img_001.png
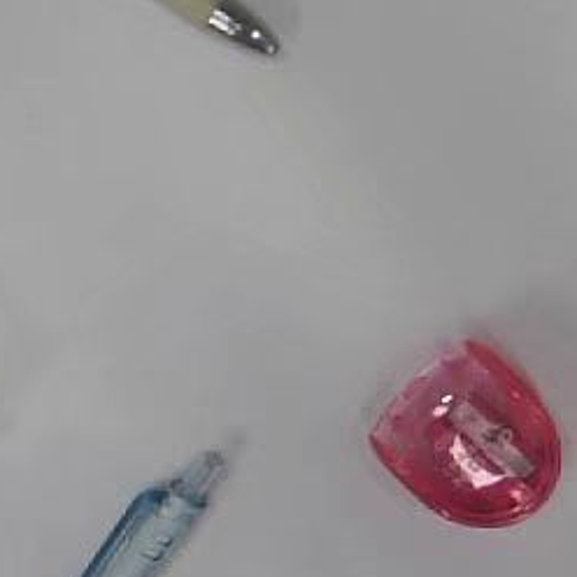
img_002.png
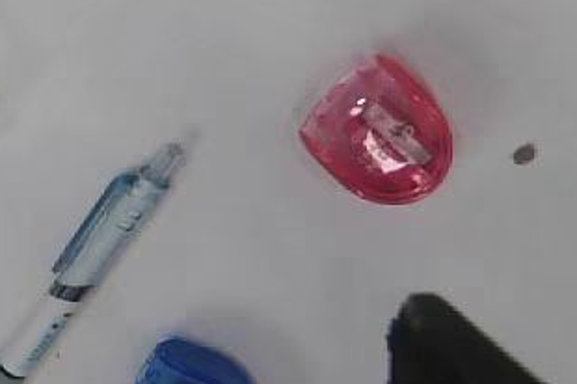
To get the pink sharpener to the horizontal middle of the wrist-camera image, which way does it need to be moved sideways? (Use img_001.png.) left
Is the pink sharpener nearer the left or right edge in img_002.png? right
